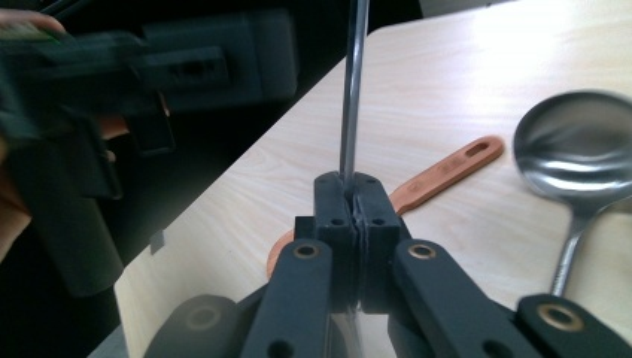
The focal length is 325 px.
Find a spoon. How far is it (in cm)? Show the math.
Pixel: (575, 145)
Opposite edges: (572, 91), (572, 256)
Apparent size = 256 - 91 = 165 px
Real size ≈ 9.2 cm
Depth = focal length × real size / apparent size = 325 × 9.2 / 165 = 18.1 cm
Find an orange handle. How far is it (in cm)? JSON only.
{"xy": [449, 170], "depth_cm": 25.4}
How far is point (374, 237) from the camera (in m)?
0.081
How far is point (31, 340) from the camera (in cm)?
108.8
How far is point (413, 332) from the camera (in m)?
0.067
